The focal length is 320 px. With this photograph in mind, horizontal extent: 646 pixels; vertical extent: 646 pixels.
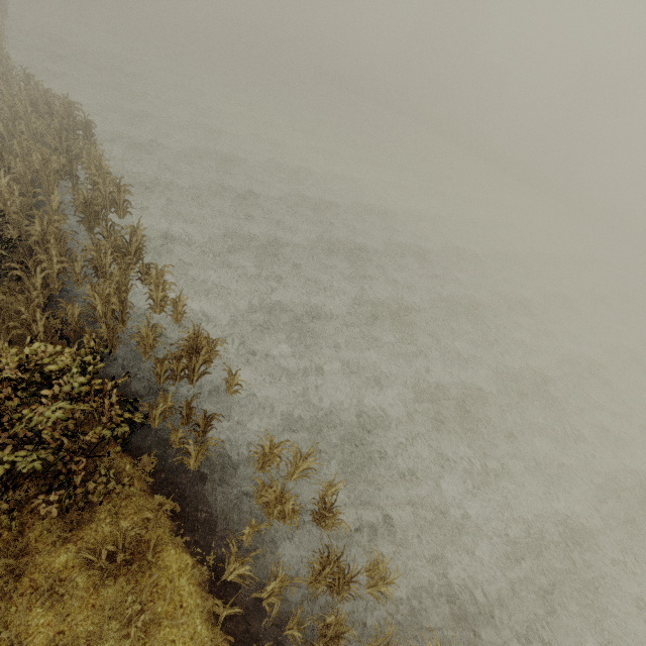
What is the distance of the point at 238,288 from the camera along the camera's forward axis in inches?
522

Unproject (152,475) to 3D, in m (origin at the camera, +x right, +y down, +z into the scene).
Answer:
(-3.99, 3.59, 7.59)

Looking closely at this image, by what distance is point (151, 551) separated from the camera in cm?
612

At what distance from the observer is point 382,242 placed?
20125 mm

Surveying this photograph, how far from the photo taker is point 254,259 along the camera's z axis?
14.9 m

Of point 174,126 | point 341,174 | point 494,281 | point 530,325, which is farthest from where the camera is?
point 341,174

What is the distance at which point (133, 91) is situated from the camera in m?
25.6

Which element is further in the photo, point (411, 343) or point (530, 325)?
point (530, 325)

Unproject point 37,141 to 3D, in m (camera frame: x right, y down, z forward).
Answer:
(-13.50, -8.58, 15.30)

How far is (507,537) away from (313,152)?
2988cm

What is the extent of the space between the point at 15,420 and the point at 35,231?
742 centimetres

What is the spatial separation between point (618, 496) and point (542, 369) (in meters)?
5.76

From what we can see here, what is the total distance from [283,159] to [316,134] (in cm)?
1154

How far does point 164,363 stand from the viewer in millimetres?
8656

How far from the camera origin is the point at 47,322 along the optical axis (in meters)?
8.90

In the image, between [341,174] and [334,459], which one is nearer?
[334,459]

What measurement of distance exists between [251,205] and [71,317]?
11.7 metres

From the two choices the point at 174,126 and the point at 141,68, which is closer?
the point at 174,126

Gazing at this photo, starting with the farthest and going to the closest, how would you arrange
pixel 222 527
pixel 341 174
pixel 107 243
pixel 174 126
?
pixel 341 174 → pixel 174 126 → pixel 107 243 → pixel 222 527

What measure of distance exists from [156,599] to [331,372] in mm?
7349

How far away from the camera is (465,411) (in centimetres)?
1236
